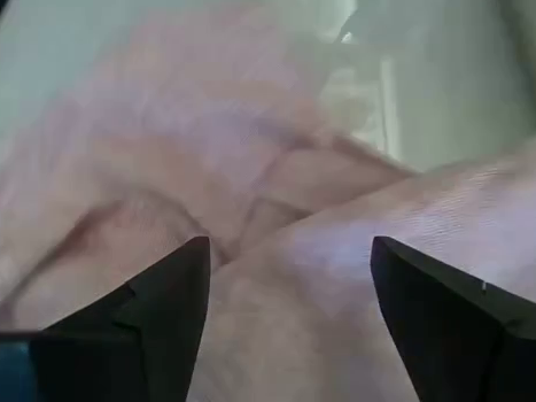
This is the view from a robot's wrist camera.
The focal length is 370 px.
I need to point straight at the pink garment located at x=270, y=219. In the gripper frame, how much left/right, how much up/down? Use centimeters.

The gripper should go 0.4 centimeters left and 3.5 centimeters down.

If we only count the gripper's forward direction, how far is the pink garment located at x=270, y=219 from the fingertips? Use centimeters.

Around 10.5 centimeters to go.

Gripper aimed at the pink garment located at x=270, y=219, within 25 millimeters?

No

